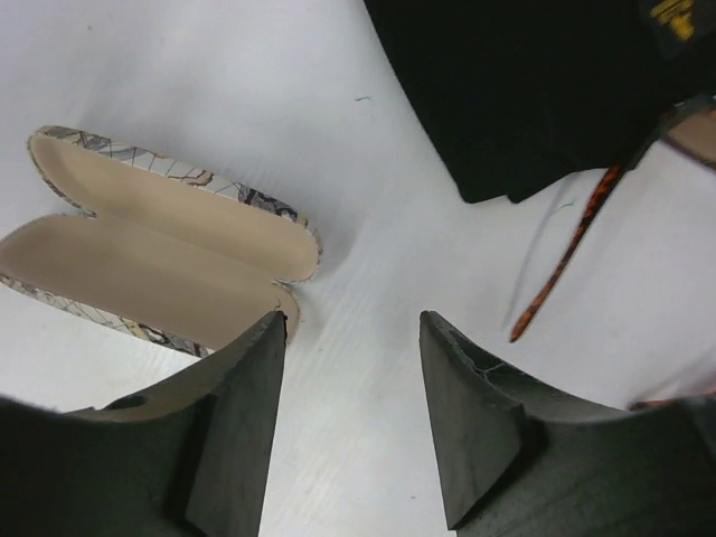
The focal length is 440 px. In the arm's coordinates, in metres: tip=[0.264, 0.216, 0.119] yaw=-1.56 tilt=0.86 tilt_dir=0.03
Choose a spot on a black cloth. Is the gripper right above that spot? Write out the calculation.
Black cloth: at (530, 92)
Where the gripper would land: (358, 293)
Error right in the picture ≈ 0.094 m
Error up in the picture ≈ 0.111 m
Picture right, in the arm's axes = (cos(yaw), sin(yaw)) = (cos(-1.56), sin(-1.56)) = (0.011, -1.000)
Picture up, in the arm's axes = (-sin(yaw), cos(yaw)) = (1.000, 0.011)
Move = error right * picture right + error up * picture up = 0.094 * (0.011, -1.000) + 0.111 * (1.000, 0.011) = (0.112, -0.093) m
New position = tip + move = (0.264, 0.216) + (0.112, -0.093) = (0.376, 0.123) m
Length of the move = sqrt(0.112^2 + (-0.093)^2) = 0.146 m
Lined up (within 0.02 m)? 0.146 >= 0.02, so no
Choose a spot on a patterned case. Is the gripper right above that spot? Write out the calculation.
Patterned case: at (138, 157)
Where the gripper would land: (358, 293)
Error right in the picture ≈ -0.105 m
Error up in the picture ≈ 0.069 m
Picture right, in the arm's axes = (cos(yaw), sin(yaw)) = (cos(-1.56), sin(-1.56)) = (0.011, -1.000)
Picture up, in the arm's axes = (-sin(yaw), cos(yaw)) = (1.000, 0.011)
Move = error right * picture right + error up * picture up = -0.105 * (0.011, -1.000) + 0.069 * (1.000, 0.011) = (0.068, 0.106) m
New position = tip + move = (0.264, 0.216) + (0.068, 0.106) = (0.332, 0.322) m
Length of the move = sqrt(0.068^2 + 0.106^2) = 0.126 m
Lined up (within 0.02 m)? 0.126 >= 0.02, so no
